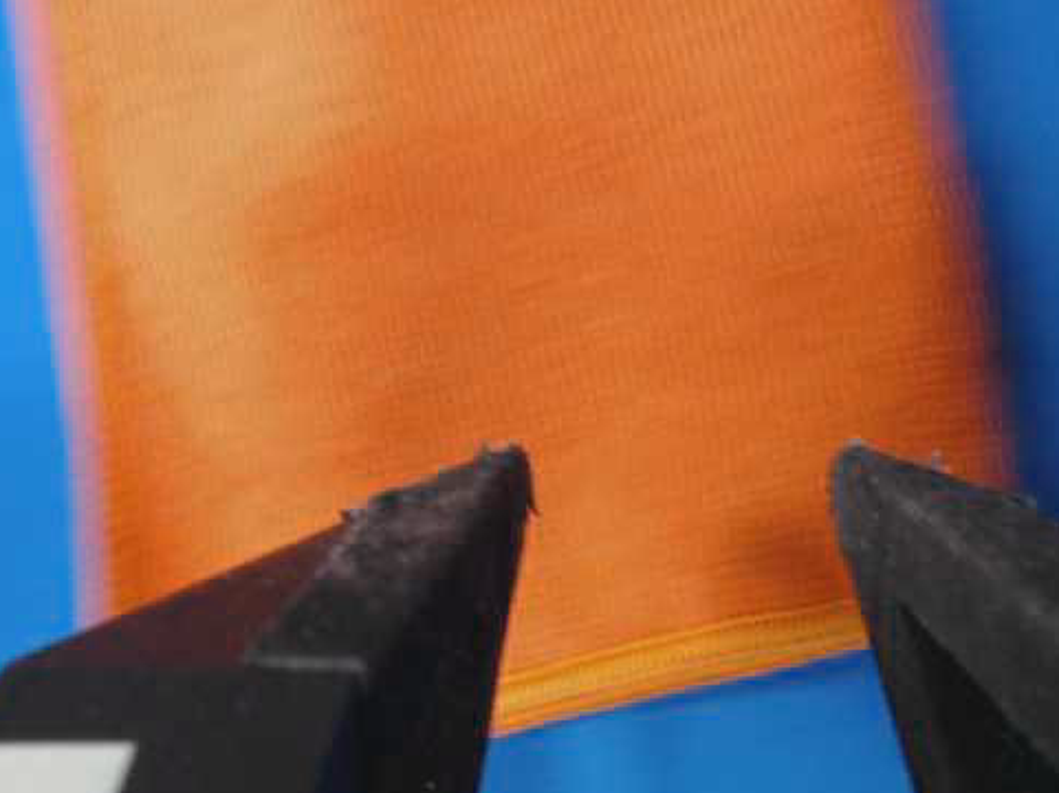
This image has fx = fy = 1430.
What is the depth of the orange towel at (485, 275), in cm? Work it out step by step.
Physical span: about 15.8 cm
Endpoints: (64, 325), (967, 220)
Span in pixels = sqrt((967 - 64)^2 + (325 - 220)^2) = 909 px
Distance = focal length * physical span / span in pixels = 1430 * 15.8 / 909 = 24.9 cm
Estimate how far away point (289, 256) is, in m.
0.234
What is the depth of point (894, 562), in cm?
13.9
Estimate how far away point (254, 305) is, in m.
0.235
